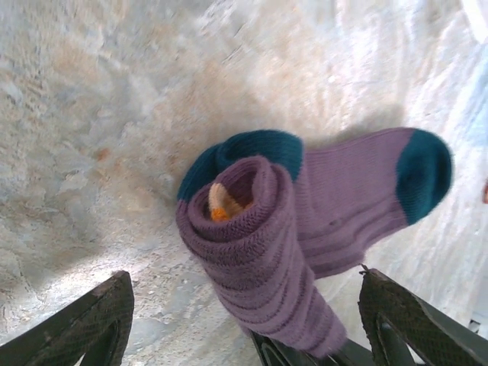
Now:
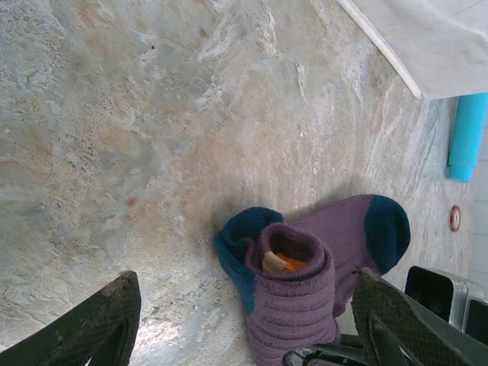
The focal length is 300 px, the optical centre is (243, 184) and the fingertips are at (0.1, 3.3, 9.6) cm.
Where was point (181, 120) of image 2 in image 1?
[173, 47]
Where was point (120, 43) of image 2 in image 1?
out of view
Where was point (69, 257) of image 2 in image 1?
[16, 222]
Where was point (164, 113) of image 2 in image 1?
[148, 35]
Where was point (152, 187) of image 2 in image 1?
[130, 137]
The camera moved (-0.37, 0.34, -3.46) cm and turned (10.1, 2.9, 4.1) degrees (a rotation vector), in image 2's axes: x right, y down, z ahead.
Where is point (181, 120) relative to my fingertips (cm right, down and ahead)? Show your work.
In image 1: (173, 47)
Lens distortion: small
Corrected for the turn = (173, 47) rotated by (-10.1, -2.9, -4.1) degrees = (154, 111)
Shift in x = 154 - 181 = -27 px
Pixels from centre = 154 - 243 = -89 px
Depth = (focal length * move right - pixels from centre * move ahead) / shift = (300 * (-0.37) - (-89) * (-3.46)) / (-27) = (-111 - 307.94) / (-27) = -418.94 / (-27) = 15.5 cm
Right of the camera = (x - centre x) * depth / focal length = (181 - 243) * 15.5 / 300 = -3.2 cm
Down from the camera = (y - centre y) * depth / focal length = (120 - 184) * 15.5 / 300 = -3.3 cm
From the fingertips = (right, down, depth) - fingertips = (-3.2, -3.3, 15.5) - (0.1, 3.3, 9.6) = (-3.3, -6.6, 5.9) cm
Would closing now pinch that exact spot? no
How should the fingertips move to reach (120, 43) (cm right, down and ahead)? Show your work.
In image 1: out of view, so can't triangulate
Depth ≈ 12.9 cm
Right of the camera ≈ -5.4 cm
Down from the camera ≈ -6.2 cm
From the fingertips = (right, down, depth) - fingertips = (-5.4, -6.2, 12.9) - (0.1, 3.3, 9.6) = (-5.5, -9.5, 3.3) cm
Would closing now pinch that exact spot? no
